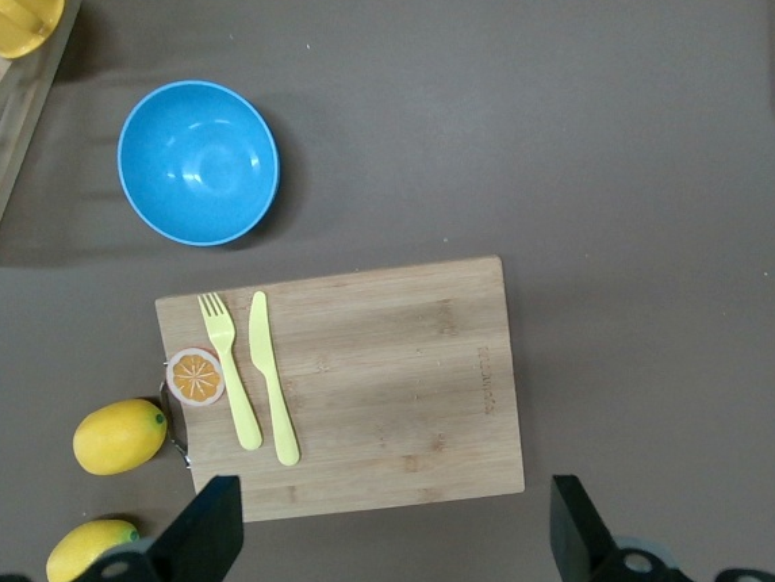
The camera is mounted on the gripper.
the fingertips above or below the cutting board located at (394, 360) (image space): below
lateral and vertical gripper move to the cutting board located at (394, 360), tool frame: left: 0.025 m, then down: 0.036 m
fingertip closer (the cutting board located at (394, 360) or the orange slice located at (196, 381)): the cutting board
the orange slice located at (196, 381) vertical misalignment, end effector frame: down: 0.056 m
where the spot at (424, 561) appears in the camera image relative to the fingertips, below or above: below
